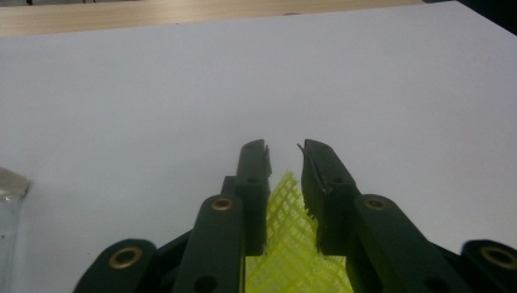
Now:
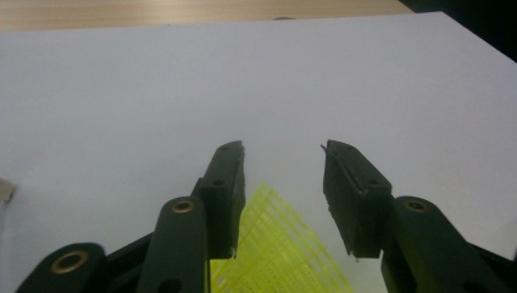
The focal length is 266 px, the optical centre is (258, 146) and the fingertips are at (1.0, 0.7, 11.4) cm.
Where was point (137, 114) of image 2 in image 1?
[146, 113]
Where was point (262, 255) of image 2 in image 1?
[280, 251]
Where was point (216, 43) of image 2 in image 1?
[223, 40]
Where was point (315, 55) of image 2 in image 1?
[321, 49]
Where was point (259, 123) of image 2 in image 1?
[266, 121]
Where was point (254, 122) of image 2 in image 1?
[261, 120]
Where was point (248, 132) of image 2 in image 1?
[255, 130]
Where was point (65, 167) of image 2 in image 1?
[77, 164]
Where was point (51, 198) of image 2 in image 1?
[64, 193]
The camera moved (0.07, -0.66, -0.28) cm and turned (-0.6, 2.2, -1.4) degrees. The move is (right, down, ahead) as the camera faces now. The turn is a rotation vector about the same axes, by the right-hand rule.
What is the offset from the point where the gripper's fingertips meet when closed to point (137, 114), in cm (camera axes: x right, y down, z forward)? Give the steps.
Same point in image 1: (146, 113)
Lens distortion: small
With the camera's turn undone = (146, 113) rotated by (0.6, -2.2, 1.4) degrees = (134, 107)
Disparity in y = 107 − 114 = -7 px, too small to triangulate
Depth ≈ 18.4 cm
Right of the camera ≈ -8.5 cm
Down from the camera ≈ -2.3 cm
Offset = (right, down, depth) − fingertips = (-8.5, -2.3, 18.4) − (1.0, 0.7, 11.4) = (-9.5, -3.0, 7.0) cm
Between the fingers? no
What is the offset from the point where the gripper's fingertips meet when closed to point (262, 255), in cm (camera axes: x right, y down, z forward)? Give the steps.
Same point in image 1: (280, 251)
Lens distortion: small
With the camera's turn undone = (280, 251) rotated by (0.6, -2.2, 1.4) degrees = (267, 248)
Disparity in y = 248 − 255 = -7 px, too small to triangulate
Depth ≈ 14.1 cm
Right of the camera = (x − centre x) × depth / focal length = (262 − 258) × 14.1 / 266 = 0.2 cm
Down from the camera = (y − centre y) × depth / focal length = (255 − 146) × 14.1 / 266 = 5.8 cm
Offset = (right, down, depth) − fingertips = (0.2, 5.8, 14.1) − (1.0, 0.7, 11.4) = (-0.8, 5.1, 2.7) cm
Between the fingers? no
